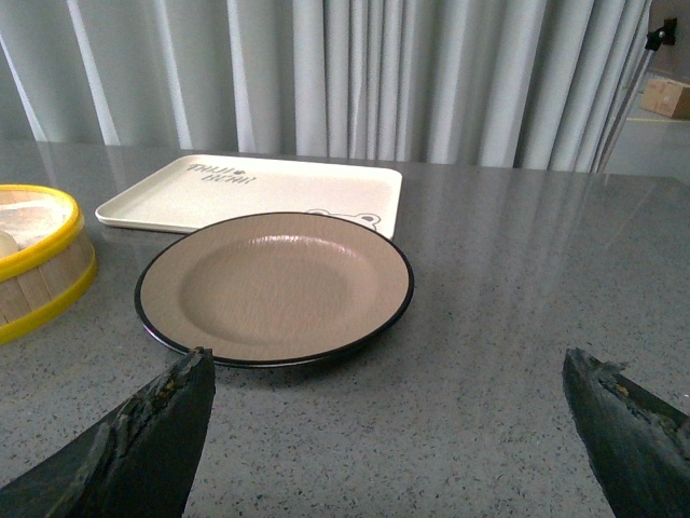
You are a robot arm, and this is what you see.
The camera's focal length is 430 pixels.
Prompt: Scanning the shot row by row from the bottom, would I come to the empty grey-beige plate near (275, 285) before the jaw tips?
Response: No.

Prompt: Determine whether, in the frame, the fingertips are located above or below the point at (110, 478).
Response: Above.

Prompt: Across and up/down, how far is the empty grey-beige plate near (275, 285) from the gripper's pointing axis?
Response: Left: 0.072m, down: 0.140m.

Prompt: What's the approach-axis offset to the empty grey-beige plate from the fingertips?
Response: About 0.248m.

